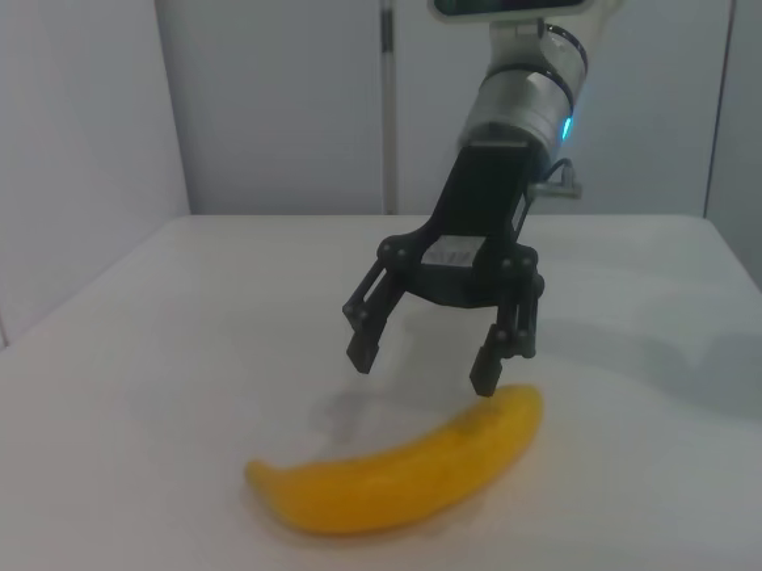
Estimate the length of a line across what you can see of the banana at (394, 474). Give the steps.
Actual size ~ 15.2 cm
Opposite edges: (272, 511), (535, 433)
Size in the image = sqrt((535 - 272)**2 + (511 - 433)**2) = 274 px
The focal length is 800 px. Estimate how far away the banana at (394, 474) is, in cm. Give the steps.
Depth = focal length * actual size / size in the image = 800 * 15.2 / 274 = 44.4 cm
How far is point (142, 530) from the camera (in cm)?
43.0
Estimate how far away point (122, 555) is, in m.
0.414
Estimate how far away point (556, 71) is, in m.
0.463
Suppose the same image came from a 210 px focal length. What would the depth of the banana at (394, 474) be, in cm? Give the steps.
Depth = focal length * actual size / size in the image = 210 * 15.2 / 274 = 11.6 cm
